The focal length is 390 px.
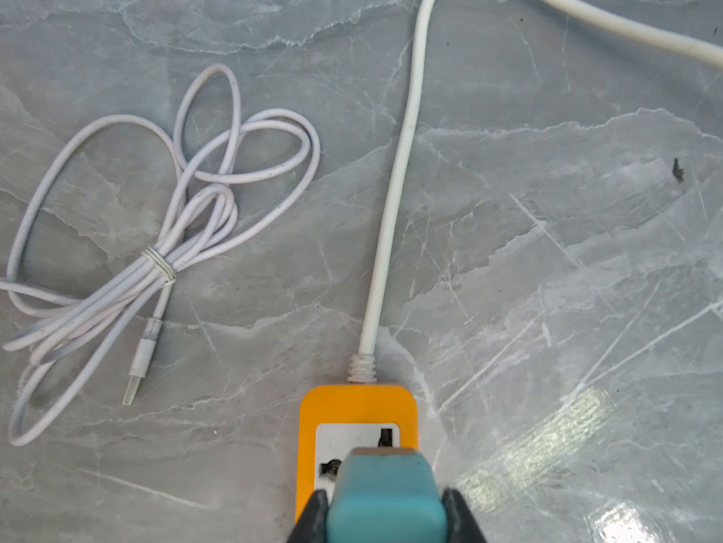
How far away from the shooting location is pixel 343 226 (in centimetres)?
20.9

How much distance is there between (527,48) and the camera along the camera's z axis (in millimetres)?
226

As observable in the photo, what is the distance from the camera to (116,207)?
0.728 feet

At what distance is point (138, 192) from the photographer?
0.732 feet

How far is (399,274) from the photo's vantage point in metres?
0.201

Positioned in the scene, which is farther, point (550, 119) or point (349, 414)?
point (550, 119)

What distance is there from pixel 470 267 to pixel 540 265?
0.121 ft

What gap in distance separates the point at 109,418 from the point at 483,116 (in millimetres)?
243

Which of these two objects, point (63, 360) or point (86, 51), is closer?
point (63, 360)

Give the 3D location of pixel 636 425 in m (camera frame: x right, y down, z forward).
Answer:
(0.133, 0.069, 0.176)

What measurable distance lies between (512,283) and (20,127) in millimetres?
285

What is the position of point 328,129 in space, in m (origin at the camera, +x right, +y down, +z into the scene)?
(-0.018, -0.074, 0.223)

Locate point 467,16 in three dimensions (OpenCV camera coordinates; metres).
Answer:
(0.064, -0.141, 0.234)

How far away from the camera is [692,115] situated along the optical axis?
0.210 meters

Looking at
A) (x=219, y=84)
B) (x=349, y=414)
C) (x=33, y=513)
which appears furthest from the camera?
(x=219, y=84)

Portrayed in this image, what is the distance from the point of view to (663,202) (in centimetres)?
19.9

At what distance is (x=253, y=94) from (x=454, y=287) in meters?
0.154

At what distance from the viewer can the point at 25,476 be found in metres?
0.192

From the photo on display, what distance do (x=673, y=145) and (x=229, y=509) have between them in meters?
0.290

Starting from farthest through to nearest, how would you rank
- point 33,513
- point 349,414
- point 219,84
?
point 219,84
point 33,513
point 349,414

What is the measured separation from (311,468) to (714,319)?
20.8 cm

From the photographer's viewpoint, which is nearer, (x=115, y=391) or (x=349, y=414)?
(x=349, y=414)

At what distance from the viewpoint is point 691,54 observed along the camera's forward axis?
216 millimetres
